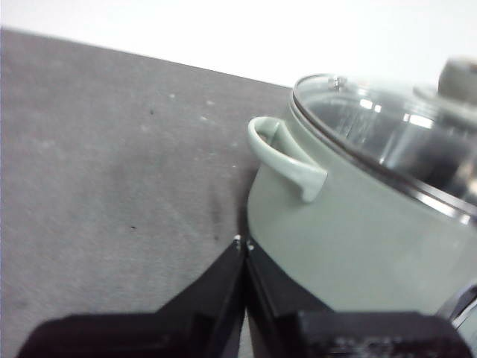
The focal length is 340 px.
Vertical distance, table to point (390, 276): 8.9 centimeters
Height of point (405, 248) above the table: 10.9 centimeters
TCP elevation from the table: 12.3 centimeters
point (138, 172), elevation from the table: 0.0 centimeters
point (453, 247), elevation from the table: 12.2 centimeters
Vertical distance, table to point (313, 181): 11.6 centimeters
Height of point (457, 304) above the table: 8.4 centimeters
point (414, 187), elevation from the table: 14.1 centimeters
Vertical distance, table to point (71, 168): 0.0 centimeters
